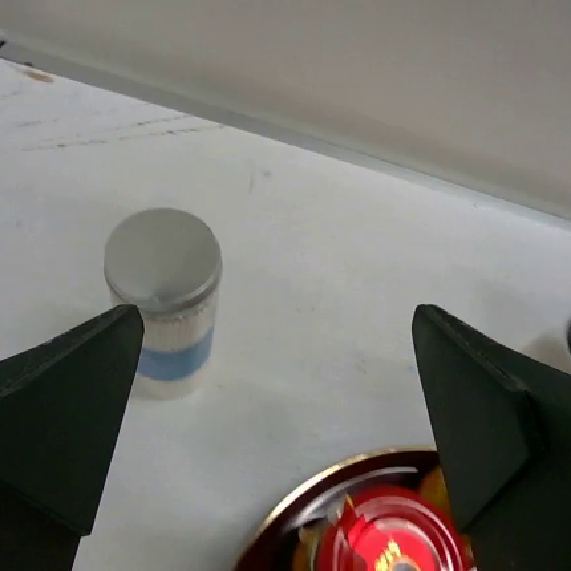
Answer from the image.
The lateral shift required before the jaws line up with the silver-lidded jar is 57 millimetres left.
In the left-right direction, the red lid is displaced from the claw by 46 millimetres right.
